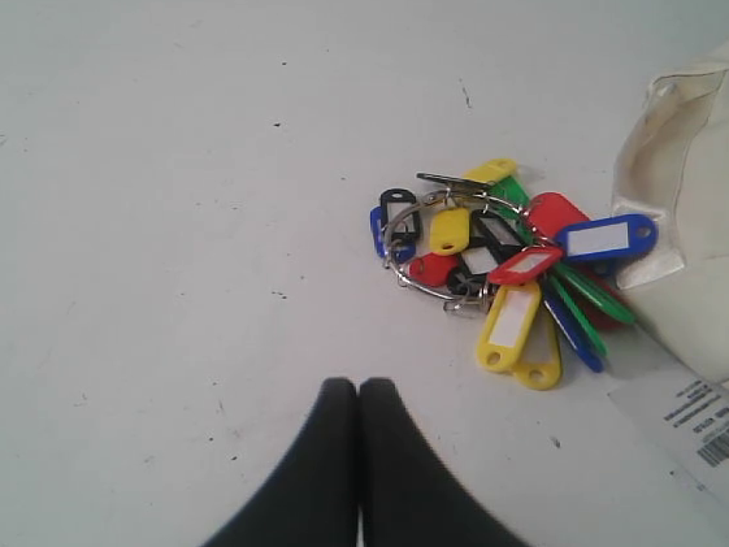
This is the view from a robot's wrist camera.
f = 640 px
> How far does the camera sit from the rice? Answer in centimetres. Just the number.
Not in view
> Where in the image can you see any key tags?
(506, 270)
